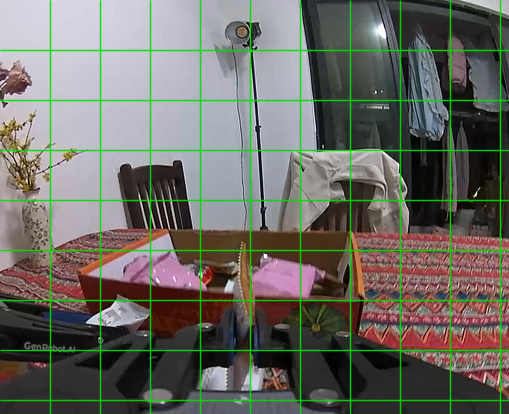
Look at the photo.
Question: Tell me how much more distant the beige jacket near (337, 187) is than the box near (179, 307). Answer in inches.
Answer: About 36.4 inches.

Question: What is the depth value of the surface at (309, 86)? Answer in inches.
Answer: About 73.2 inches.

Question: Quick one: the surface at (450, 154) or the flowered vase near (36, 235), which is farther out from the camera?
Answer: The surface at (450, 154).

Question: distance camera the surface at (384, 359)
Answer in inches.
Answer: About 2.6 inches.

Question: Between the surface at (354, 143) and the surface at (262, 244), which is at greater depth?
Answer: The surface at (354, 143).

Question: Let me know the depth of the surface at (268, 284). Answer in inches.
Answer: About 10.3 inches.

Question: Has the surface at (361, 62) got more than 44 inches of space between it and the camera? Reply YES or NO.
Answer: YES.

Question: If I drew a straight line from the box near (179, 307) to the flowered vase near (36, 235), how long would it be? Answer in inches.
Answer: About 20.5 inches.

